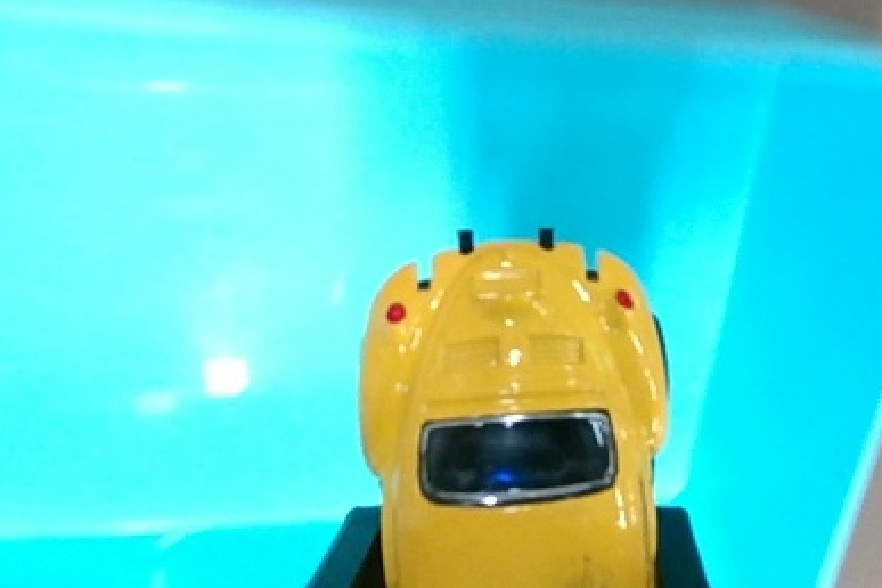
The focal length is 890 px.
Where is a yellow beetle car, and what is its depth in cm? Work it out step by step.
Pixel: (511, 368)
Edge pixels: (384, 493), (652, 493)
Apparent size = 652 - 384 = 268 px
Real size ≈ 4.2 cm
Distance from the camera = focal length × real size / apparent size = 890 × 4.2 / 268 = 13.9 cm
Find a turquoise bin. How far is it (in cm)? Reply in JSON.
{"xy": [142, 176], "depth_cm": 27.4}
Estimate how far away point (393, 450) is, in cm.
14.0
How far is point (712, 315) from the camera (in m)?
0.345
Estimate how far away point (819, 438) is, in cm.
27.7
